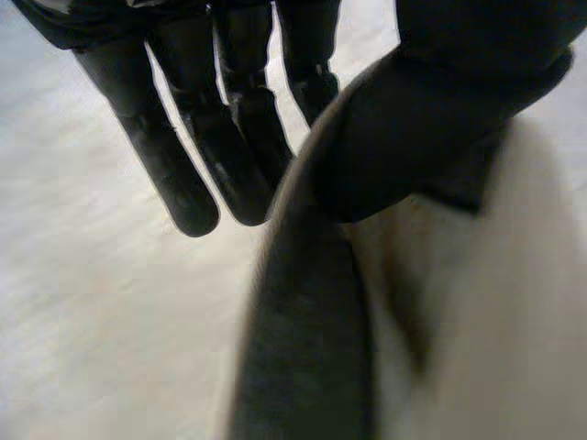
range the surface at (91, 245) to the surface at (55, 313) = 13.1 centimeters
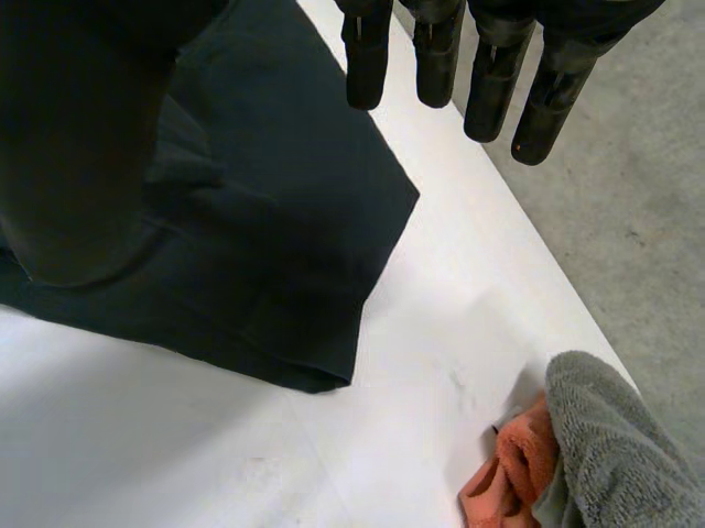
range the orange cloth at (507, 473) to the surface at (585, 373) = 10.6 centimeters
